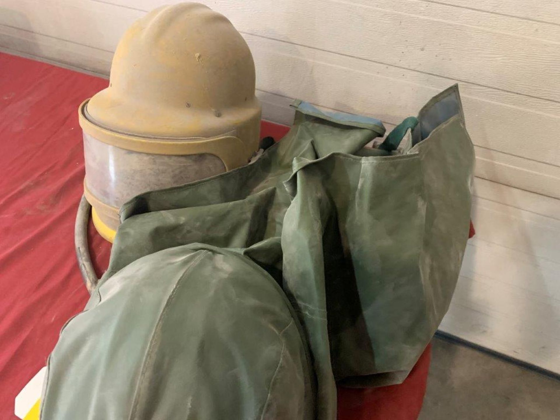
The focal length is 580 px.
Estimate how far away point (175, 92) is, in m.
0.809
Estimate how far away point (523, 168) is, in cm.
103.3
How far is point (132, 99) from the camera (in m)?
0.825
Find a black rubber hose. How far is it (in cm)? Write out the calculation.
Pixel: (84, 246)
Edge pixels: (82, 196), (89, 293)
Span in pixels = sqrt((89 - 82)^2 + (293 - 196)^2) = 97 px
Real span: about 15.0 cm
Distance = focal length * real span / span in pixels = 580 * 15.0 / 97 = 89.7 cm
